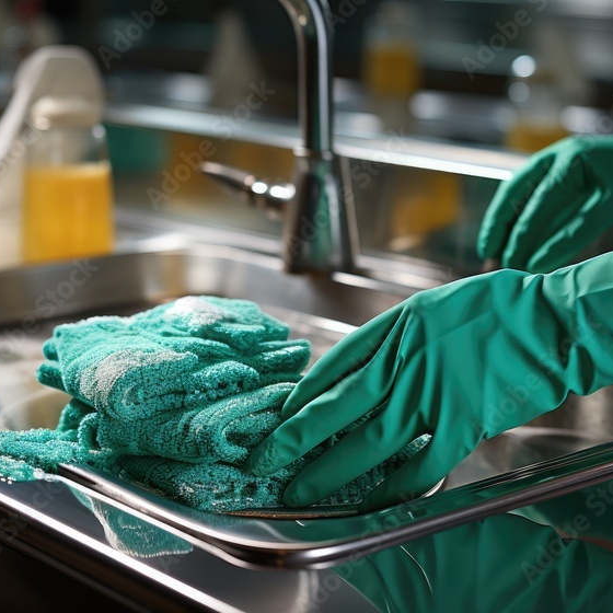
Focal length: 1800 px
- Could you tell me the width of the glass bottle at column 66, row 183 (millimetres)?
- approximately 79 millimetres
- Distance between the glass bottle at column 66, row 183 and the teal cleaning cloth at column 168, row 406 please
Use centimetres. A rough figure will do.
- approximately 67 centimetres
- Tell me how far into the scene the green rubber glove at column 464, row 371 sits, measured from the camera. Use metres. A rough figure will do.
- approximately 1.00 metres
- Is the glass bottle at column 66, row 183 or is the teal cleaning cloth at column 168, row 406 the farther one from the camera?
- the glass bottle
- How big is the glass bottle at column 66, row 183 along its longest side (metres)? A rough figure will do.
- approximately 0.15 metres
